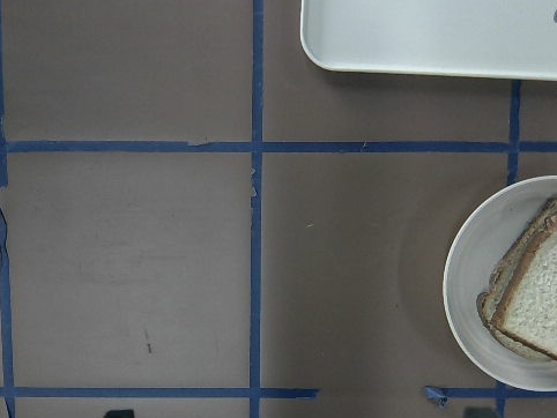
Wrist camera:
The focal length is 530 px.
Operator: So how far away from us is point (339, 196) in this picture?
(1) 51 cm
(2) 34 cm
Robot: 1
Operator: Is point (328, 148) less than 80 cm away from where the picture was taken?
(1) Yes
(2) No
Robot: 1
Operator: Point (24, 6) is how far from the camera?
(1) 49 cm
(2) 84 cm
(3) 146 cm
Robot: 1
Operator: Camera-to-point (269, 239) range?
(1) 27 cm
(2) 51 cm
Robot: 2
